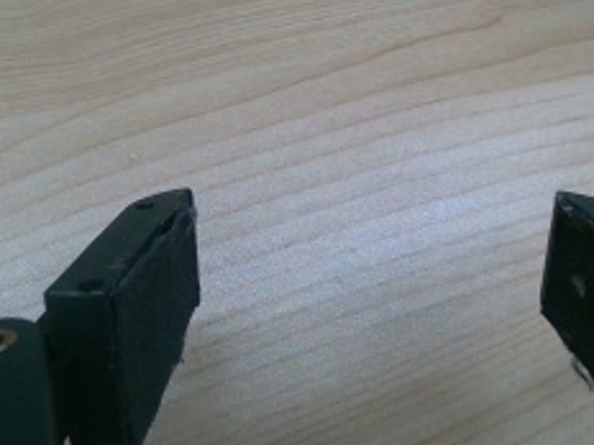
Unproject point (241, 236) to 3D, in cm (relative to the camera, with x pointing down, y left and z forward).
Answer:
(0.3, 1.3, 13.0)

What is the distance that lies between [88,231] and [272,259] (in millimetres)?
42

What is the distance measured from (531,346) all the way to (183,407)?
76 mm

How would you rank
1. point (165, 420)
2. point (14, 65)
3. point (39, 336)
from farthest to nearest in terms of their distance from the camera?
point (14, 65) → point (165, 420) → point (39, 336)

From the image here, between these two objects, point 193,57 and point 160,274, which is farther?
point 193,57

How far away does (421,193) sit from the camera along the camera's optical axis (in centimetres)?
14.0

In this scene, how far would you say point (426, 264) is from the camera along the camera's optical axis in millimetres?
130

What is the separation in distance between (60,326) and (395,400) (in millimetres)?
72

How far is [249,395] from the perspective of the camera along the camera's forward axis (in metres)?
0.11

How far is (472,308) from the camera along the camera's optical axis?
0.13m

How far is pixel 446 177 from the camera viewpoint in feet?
0.47

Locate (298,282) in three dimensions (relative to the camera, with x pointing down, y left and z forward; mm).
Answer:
(13, 0, 125)

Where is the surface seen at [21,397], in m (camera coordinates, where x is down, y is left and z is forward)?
(0.018, 0.028, 0.057)

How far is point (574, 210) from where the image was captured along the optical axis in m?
0.09

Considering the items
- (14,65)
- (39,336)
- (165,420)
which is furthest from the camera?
(14,65)

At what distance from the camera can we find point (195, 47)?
0.16 metres

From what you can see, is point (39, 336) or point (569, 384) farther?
point (569, 384)

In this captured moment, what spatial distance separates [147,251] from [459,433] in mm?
74

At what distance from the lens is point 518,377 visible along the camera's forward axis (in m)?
0.12

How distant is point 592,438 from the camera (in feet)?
0.38

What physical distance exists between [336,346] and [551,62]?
0.11 metres

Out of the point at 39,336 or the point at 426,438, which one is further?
the point at 426,438
